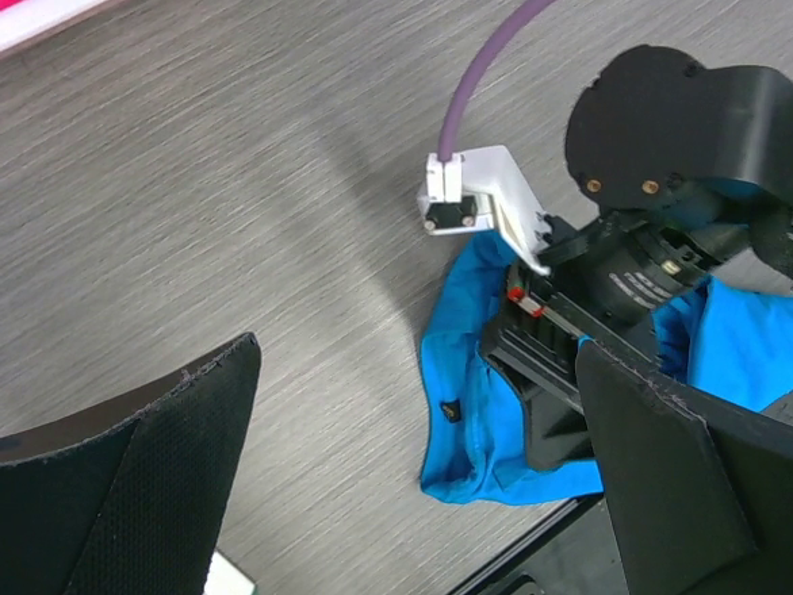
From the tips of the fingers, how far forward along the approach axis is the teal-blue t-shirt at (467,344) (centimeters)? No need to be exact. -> 14 centimeters
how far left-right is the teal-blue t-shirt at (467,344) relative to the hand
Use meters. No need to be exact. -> Right 0.03 meters
